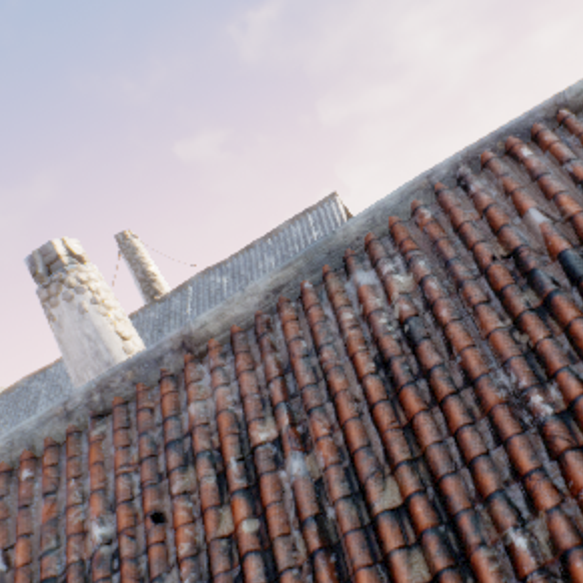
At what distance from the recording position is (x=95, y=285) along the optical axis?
8.11 metres

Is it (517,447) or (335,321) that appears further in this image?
(335,321)

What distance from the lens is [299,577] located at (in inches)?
143

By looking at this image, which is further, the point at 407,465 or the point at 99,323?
the point at 99,323

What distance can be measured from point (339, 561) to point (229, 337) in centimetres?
185

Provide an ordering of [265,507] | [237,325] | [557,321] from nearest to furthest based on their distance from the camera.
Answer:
[557,321], [265,507], [237,325]

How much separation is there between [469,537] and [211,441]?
1887 mm

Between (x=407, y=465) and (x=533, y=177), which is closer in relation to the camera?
(x=407, y=465)

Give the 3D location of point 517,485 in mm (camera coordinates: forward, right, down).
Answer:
(3202, 1158, 977)

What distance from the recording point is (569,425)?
126 inches

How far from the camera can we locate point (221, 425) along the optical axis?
14.4 ft

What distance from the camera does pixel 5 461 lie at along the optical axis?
536 cm

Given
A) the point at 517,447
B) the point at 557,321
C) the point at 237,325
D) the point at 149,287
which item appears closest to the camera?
the point at 517,447

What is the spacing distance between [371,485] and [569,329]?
1.39 m

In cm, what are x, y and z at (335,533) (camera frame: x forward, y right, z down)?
(363, 27, 130)

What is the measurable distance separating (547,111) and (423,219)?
1178mm

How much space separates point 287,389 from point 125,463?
1262mm

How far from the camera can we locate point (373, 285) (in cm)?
435

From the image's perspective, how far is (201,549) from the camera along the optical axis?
13.4ft

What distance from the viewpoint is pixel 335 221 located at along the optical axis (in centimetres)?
1682

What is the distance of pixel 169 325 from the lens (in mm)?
18075

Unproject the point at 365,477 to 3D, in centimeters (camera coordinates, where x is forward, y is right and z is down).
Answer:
(364, 44, 102)

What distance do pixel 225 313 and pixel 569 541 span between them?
2.83m
